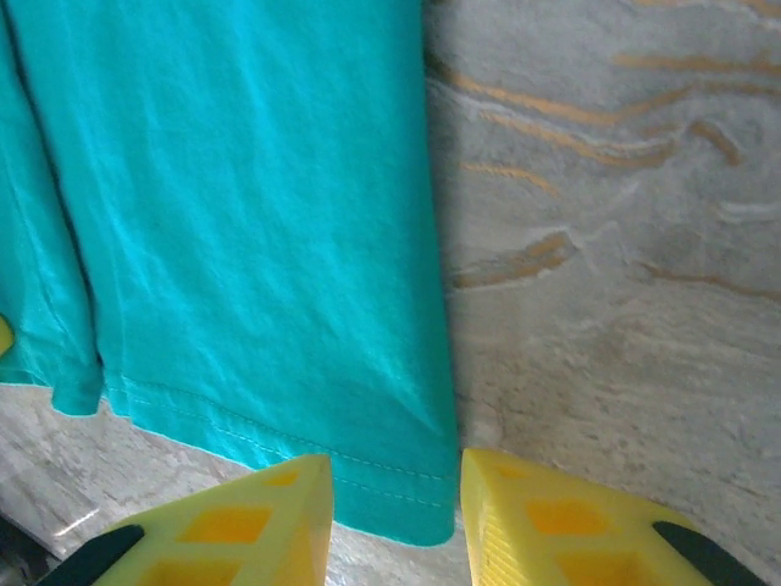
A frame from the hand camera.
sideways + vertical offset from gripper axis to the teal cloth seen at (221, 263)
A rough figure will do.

2 in left / 1 in up.

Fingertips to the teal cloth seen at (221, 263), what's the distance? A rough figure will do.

3 in.

